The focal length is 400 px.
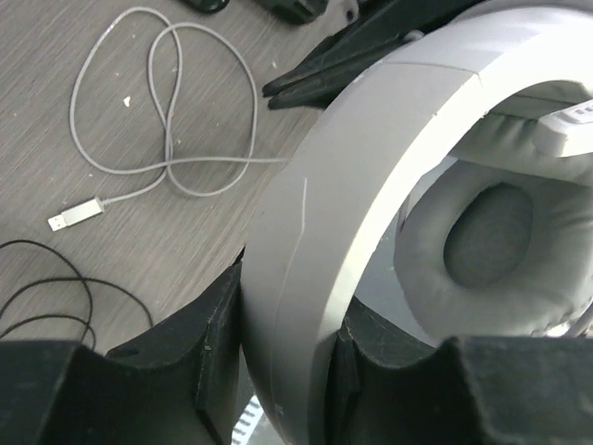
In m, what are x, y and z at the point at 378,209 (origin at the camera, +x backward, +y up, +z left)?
(-0.090, 0.003, -0.018)

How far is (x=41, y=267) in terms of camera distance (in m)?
0.353

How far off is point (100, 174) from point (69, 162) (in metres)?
0.028

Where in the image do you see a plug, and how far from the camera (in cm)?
[82,212], 36.7 cm

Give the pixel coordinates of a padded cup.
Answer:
(496, 242)

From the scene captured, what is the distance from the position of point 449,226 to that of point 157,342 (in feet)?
0.478

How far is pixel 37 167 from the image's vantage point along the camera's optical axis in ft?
1.159

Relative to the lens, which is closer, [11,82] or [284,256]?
[284,256]

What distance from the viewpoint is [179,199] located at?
0.424 m

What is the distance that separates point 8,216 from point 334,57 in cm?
31.2

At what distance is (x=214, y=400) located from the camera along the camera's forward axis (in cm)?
7.5

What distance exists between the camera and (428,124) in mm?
89

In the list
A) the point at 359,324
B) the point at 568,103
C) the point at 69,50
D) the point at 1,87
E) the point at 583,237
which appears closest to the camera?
the point at 359,324

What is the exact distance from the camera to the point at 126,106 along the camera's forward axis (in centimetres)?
39.6

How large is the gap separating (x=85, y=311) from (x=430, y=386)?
0.402m

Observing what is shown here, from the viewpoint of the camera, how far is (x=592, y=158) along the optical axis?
5.21 inches

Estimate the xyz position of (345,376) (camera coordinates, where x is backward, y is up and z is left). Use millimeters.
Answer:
(-66, -25, -8)

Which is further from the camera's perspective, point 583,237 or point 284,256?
point 583,237

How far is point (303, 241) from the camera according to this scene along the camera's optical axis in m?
0.098
